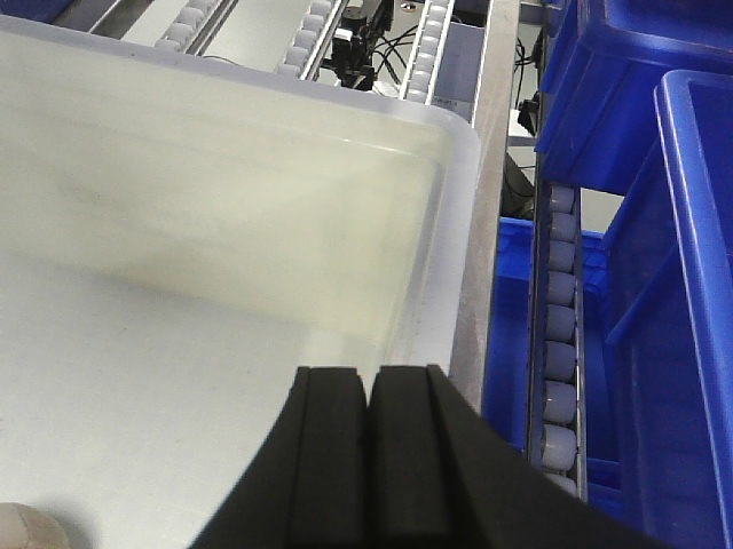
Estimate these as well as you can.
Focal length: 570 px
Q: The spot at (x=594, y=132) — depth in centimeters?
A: 49.7 cm
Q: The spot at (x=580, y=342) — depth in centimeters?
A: 45.4 cm
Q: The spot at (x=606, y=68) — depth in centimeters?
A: 44.8 cm
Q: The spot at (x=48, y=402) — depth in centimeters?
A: 38.4 cm
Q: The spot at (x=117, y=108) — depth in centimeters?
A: 30.7 cm
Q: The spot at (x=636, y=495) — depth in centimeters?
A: 36.2 cm
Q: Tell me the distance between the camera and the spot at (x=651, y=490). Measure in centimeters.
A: 34.4 cm
